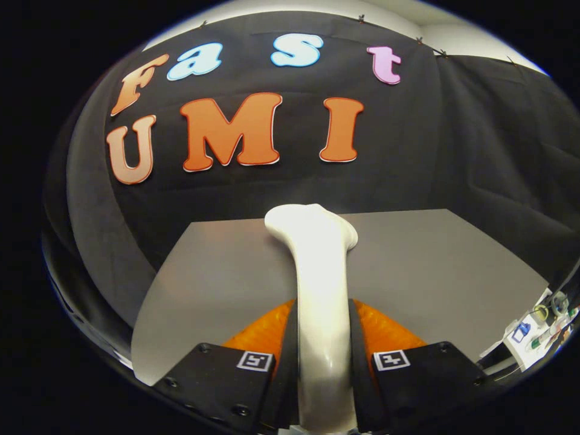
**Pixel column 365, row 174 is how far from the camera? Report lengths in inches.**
about 32.4 inches

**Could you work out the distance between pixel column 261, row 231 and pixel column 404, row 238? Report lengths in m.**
about 0.230 meters

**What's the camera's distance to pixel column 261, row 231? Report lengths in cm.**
about 31.8 centimeters

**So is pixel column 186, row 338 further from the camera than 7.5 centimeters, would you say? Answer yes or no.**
yes

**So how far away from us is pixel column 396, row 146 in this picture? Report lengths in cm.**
about 77.7 centimeters

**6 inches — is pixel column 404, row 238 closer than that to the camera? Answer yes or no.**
no

